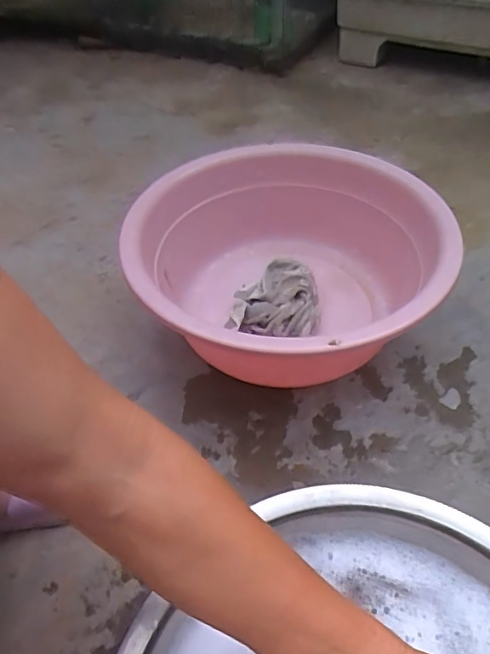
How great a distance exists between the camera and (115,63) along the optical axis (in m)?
1.28

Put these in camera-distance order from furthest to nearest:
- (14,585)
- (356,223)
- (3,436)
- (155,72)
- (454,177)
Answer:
(155,72), (454,177), (356,223), (14,585), (3,436)

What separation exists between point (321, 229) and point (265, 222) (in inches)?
3.74

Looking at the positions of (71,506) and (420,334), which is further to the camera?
(420,334)

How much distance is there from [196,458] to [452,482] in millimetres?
412

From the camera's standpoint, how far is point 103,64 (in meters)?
1.30

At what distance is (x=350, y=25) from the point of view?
1249mm

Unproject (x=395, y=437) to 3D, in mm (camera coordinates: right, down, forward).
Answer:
(192, 141, 635)

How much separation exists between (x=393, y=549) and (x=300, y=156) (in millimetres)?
587

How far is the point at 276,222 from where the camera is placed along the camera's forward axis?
85.6cm

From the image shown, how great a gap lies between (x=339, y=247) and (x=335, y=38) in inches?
31.65

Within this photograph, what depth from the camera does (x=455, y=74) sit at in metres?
1.25

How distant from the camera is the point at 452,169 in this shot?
106.9 cm

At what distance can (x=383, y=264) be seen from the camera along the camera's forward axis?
0.80 m

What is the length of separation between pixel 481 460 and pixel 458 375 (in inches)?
5.09

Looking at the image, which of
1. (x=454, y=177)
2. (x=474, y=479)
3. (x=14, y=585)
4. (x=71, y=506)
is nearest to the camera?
(x=71, y=506)

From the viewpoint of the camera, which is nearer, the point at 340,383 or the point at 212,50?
the point at 340,383

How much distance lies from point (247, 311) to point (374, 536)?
34.5cm

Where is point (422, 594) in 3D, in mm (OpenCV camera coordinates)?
(154, 233, 433)

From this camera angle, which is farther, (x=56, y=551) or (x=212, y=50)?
(x=212, y=50)

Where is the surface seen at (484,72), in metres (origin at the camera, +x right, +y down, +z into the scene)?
(0.593, -0.628, 1.231)

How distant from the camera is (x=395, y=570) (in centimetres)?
44.6

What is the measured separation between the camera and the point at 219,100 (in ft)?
4.03
